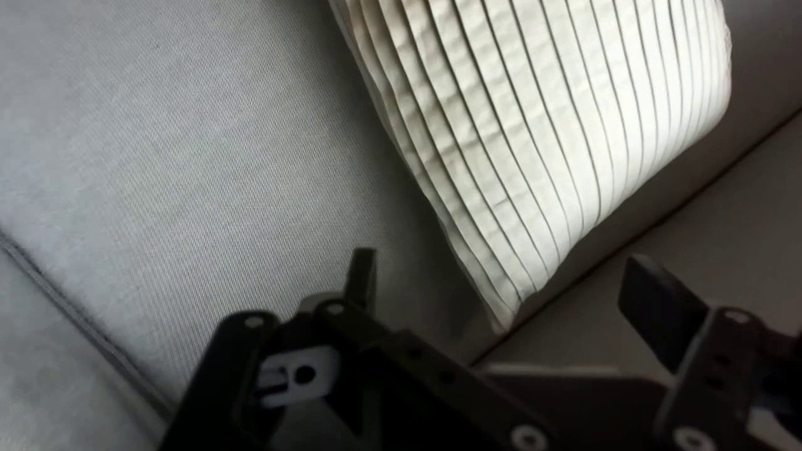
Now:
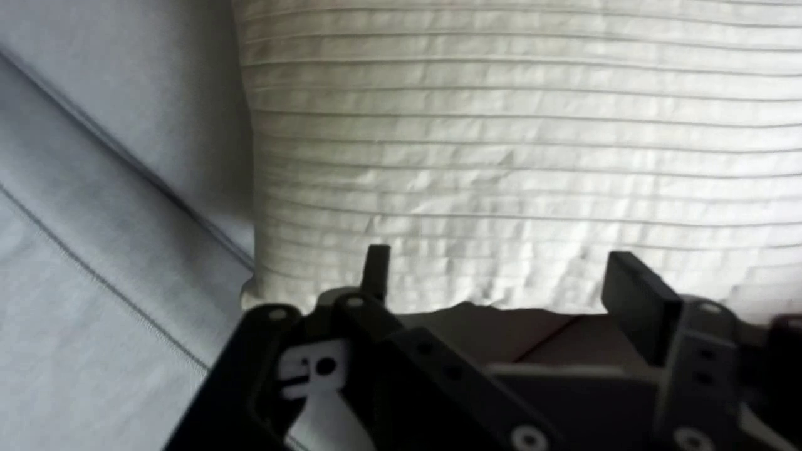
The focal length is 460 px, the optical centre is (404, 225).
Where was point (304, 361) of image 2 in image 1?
on the gripper
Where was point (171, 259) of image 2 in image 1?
out of view
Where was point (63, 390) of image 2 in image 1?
out of view
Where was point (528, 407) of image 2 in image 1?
on the gripper
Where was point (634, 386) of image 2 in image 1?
on the gripper
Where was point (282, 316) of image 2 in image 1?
on the gripper
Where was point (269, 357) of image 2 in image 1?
on the gripper
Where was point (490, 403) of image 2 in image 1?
on the gripper
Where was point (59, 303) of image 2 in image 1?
out of view
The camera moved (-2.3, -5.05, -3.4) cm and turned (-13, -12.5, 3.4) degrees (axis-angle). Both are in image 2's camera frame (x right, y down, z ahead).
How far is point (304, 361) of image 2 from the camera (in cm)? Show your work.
Same point in image 1: it moves with the camera, so can't triangulate
Estimated depth ≈ 11.2 cm
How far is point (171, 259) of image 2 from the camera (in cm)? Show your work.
Same point in image 1: out of view, so can't triangulate
Estimated depth ≈ 35.4 cm
